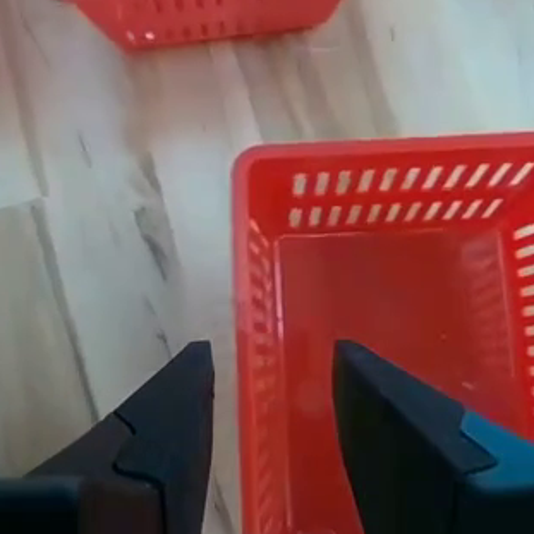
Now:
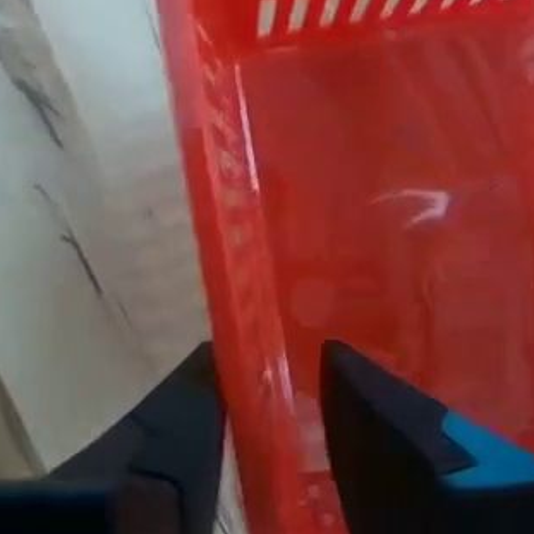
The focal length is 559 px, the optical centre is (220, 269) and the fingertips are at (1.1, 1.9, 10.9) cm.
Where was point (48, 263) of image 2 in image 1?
[146, 349]
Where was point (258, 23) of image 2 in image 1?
[290, 220]
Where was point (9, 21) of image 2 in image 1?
[146, 202]
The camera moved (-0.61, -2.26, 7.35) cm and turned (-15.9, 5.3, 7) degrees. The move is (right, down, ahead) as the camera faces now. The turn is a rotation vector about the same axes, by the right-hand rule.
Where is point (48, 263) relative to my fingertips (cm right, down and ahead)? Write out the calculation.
Match in image 1: (146, 349)
Lens distortion: small
Corrected for the turn = (146, 349) rotated by (15.9, -5.3, -7) degrees = (94, 205)
Disparity in y = 205 - 263 = -58 px
Pixels from centre = 205 - 269 = -64 px
Depth = (focal length * move down - pixels from centre * move ahead) / disparity = (559 * (-2.26) - (-64) * 7.35) / (-58) = (-1263.34 - (-470.4)) / (-58) = -792.94 / (-58) = 13.7 cm
Right of the camera = (x - centre x) * depth / focal length = (48 - 220) * 13.7 / 559 = -4.2 cm
Down from the camera = (y - centre y) * depth / focal length = (263 - 269) * 13.7 / 559 = -0.1 cm
Offset = (right, down, depth) - fingertips = (-4.2, -0.1, 13.7) - (1.1, 1.9, 10.9) = (-5.3, -2.0, 2.8) cm
Between the fingers? no
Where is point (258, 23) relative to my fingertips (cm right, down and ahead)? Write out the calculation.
Match in image 1: (290, 220)
Lens distortion: small
Corrected for the turn = (290, 220) rotated by (15.9, -5.3, -7) degrees = (224, 51)
Disparity in x = 224 - 258 = -34 px
Pixels from centre = 224 - 220 = 4 px
Depth = (focal length * move right - pixels from centre * move ahead) / disparity = (559 * (-0.61) - 4 * 7.35) / (-34) = (-340.99 - 29.4) / (-34) = -370.39 / (-34) = 10.9 cm
Right of the camera = (x - centre x) * depth / focal length = (258 - 220) * 10.9 / 559 = 0.7 cm
Down from the camera = (y - centre y) * depth / focal length = (23 - 269) * 10.9 / 559 = -4.8 cm
Offset = (right, down, depth) - fingertips = (0.7, -4.8, 10.9) - (1.1, 1.9, 10.9) = (-0.4, -6.7, 0.0) cm
Between the fingers? no
